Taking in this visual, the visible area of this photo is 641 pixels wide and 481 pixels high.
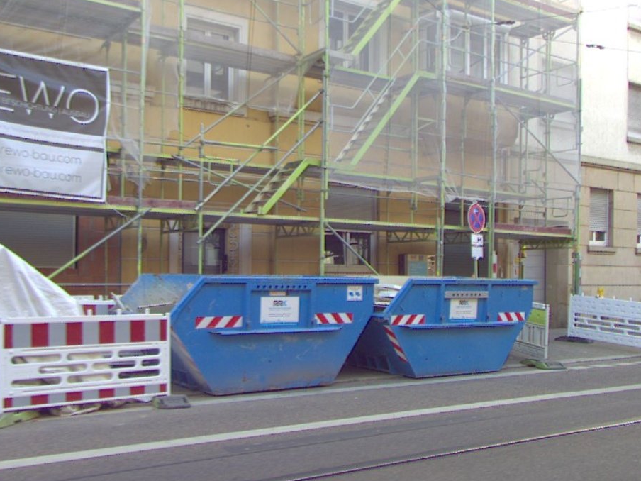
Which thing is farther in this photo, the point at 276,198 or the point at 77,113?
the point at 276,198

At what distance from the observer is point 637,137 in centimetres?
2329

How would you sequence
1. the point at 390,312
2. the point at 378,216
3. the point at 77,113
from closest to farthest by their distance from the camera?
1. the point at 77,113
2. the point at 390,312
3. the point at 378,216

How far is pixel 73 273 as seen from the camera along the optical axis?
11.9 m

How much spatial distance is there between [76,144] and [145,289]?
231 cm

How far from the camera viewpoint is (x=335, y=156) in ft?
45.9

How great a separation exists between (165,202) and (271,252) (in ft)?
11.4

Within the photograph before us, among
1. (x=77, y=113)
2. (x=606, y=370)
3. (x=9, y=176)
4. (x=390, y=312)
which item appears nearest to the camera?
(x=9, y=176)

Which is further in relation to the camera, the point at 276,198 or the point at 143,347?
the point at 276,198

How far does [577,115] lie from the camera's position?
21.4 metres

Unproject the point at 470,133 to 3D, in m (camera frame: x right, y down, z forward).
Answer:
(3.47, -2.43, 17.36)

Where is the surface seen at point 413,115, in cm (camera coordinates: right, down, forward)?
(212, -281, 1702)

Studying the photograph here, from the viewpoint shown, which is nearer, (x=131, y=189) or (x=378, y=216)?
(x=131, y=189)

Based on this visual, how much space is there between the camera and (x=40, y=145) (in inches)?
382

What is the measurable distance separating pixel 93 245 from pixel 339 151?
496 centimetres

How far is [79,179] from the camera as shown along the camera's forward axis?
10145 mm

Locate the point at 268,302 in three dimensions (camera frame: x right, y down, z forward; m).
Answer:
(-0.73, 0.81, 9.46)

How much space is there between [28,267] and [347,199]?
7.37 meters

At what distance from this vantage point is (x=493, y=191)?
1878cm

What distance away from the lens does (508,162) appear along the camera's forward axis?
19424 mm

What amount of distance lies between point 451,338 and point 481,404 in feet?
11.7

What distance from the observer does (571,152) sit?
17.8 meters

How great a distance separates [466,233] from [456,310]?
3806 mm
